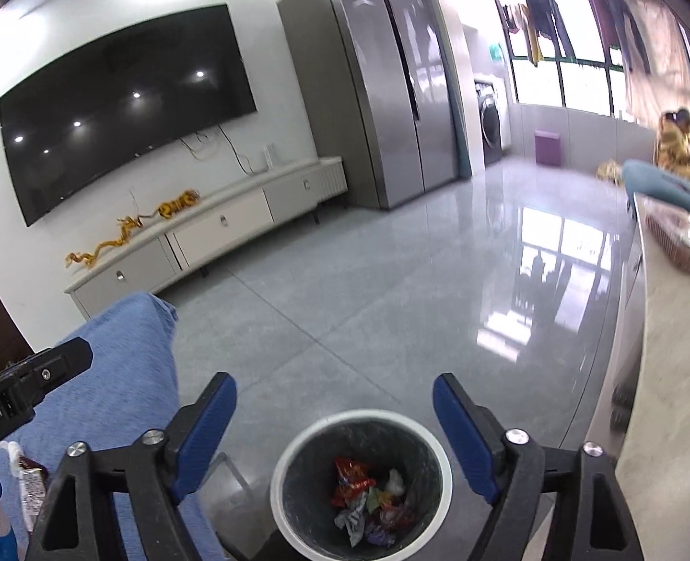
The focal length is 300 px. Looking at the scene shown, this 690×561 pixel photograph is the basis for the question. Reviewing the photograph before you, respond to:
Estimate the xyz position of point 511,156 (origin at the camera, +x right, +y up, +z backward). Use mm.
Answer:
(2072, 1568, -3010)

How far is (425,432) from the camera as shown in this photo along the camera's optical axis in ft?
1.279

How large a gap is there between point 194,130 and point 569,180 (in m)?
3.128

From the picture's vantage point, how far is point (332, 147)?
6.236ft

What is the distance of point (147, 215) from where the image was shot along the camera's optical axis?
1423 mm

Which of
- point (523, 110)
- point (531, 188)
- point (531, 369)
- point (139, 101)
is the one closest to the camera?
point (531, 369)

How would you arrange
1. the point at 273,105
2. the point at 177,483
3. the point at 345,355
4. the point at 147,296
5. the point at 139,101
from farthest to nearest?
the point at 273,105
the point at 139,101
the point at 345,355
the point at 147,296
the point at 177,483

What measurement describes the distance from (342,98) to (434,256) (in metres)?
1.138

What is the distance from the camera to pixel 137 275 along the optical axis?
1.260 metres

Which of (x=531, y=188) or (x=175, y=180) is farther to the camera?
(x=531, y=188)

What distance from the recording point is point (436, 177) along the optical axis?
2.067 metres

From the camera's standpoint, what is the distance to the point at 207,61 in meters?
1.279

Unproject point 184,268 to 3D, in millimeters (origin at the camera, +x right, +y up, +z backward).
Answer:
(-874, 76, -1443)

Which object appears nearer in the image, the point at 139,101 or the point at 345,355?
the point at 345,355

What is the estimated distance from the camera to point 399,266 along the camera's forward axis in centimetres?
130.7

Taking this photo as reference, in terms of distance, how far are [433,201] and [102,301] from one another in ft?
6.947

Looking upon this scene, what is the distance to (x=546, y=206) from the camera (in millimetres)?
1659

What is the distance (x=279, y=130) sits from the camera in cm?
182.8

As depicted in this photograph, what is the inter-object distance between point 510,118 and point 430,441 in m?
3.777

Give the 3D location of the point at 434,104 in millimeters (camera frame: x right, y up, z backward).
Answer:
(660, 1299, -1820)

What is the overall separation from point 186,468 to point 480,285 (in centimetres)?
118.1

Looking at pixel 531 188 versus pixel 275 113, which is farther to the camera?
pixel 531 188

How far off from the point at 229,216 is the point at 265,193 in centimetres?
25.3
